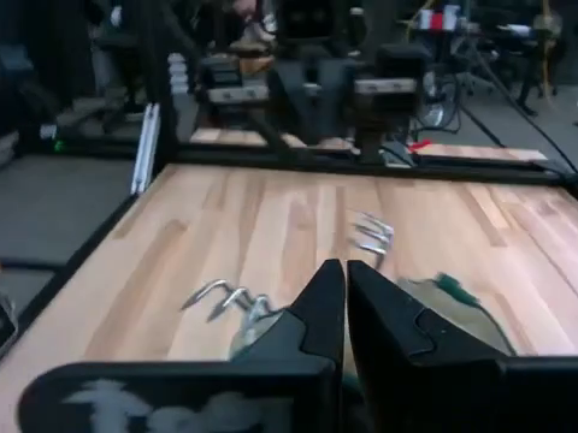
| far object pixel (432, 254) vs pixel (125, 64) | Pixel (125, 64). |
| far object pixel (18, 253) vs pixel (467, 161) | Pixel (18, 253). |
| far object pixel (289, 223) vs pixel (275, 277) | Pixel (289, 223). |
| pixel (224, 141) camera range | 76.8 centimetres. |
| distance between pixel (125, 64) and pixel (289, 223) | 350.6 centimetres. |
